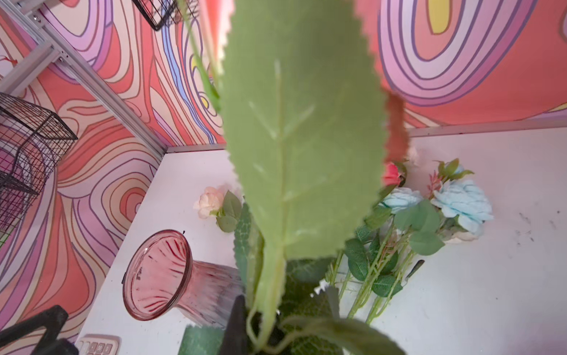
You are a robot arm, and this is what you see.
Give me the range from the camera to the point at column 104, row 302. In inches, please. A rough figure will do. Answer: 21 in
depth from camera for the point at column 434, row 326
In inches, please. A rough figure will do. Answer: 15 in
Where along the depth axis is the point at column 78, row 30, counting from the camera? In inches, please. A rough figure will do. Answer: 19 in
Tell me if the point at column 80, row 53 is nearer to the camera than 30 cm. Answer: No
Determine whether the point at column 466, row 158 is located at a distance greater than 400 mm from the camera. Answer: Yes
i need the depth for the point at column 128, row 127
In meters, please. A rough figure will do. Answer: 0.69 m
